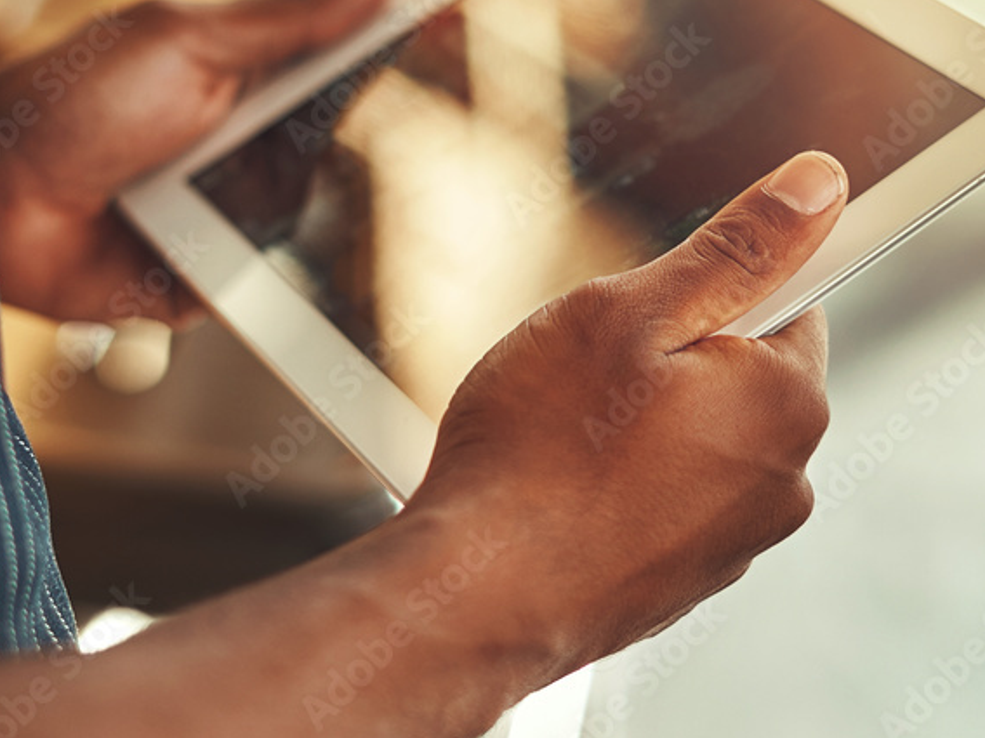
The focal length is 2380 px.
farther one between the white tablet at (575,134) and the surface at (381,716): The white tablet at (575,134).
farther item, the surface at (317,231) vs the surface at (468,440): The surface at (317,231).
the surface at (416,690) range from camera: 0.49 metres.
